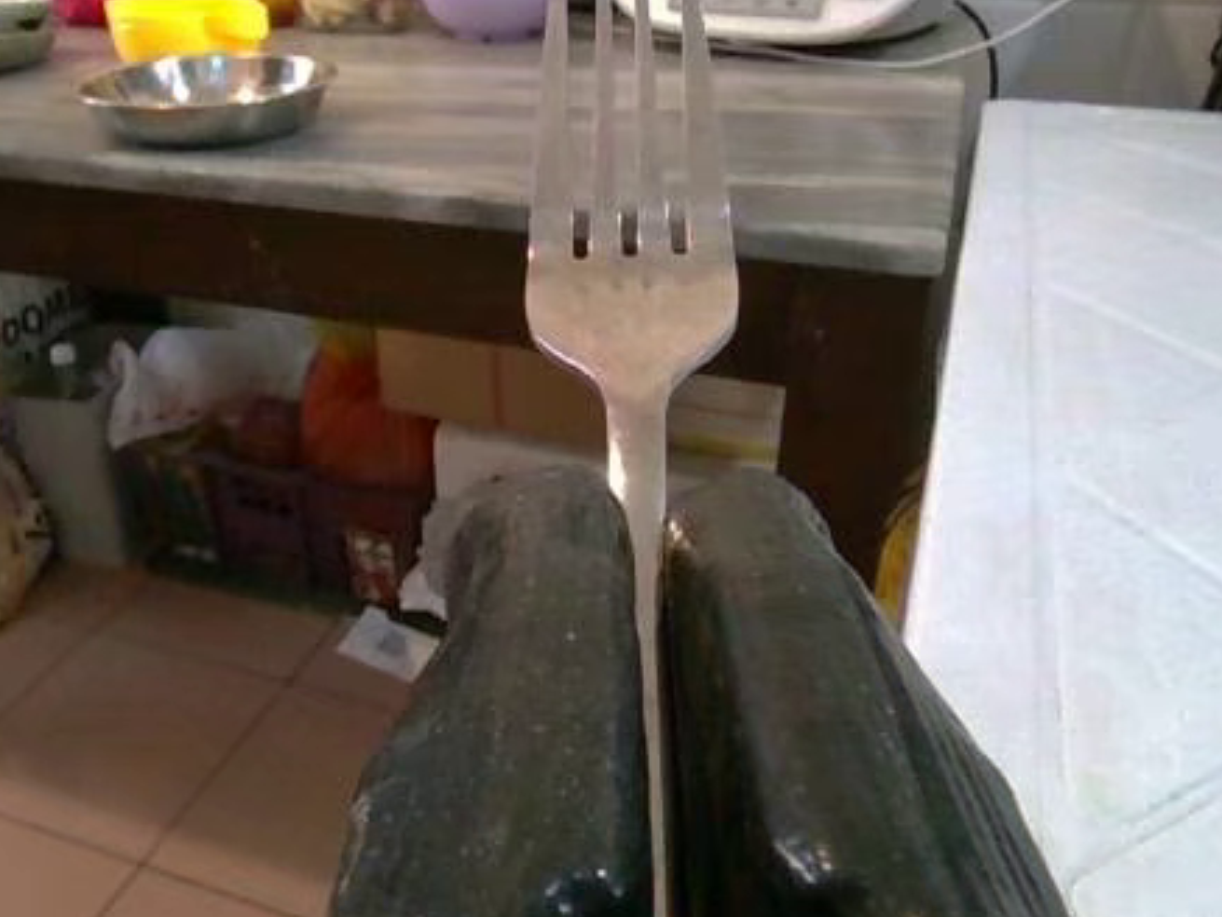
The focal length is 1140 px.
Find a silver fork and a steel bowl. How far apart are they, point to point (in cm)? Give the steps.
Silver fork: at (633, 311), depth ~ 12.4 cm
Steel bowl: at (247, 113), depth ~ 64.7 cm
Gap in the image plane ~ 24.0 cm
Depth gap = 64.7 - 12.4 = 52.3 cm
Total distance = sqrt(gap in the image plane**2 + depth gap**2) = sqrt(24.0**2 + 52.3**2) = 57.5 cm
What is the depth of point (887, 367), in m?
0.557
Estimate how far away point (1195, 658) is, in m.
0.250
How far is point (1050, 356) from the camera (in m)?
0.399
